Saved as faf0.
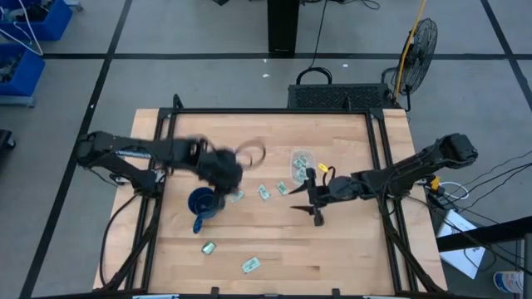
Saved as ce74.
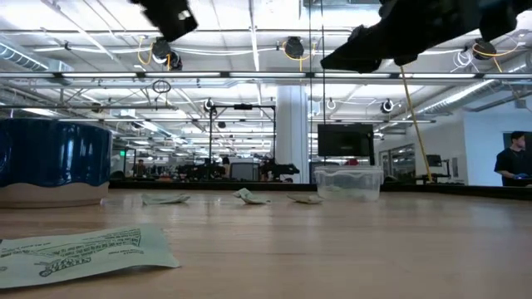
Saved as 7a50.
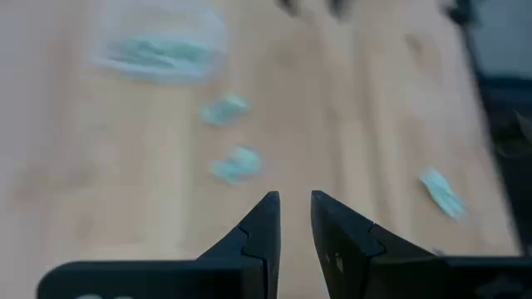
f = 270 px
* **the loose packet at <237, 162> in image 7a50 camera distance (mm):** 333
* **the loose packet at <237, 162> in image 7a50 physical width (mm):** 33
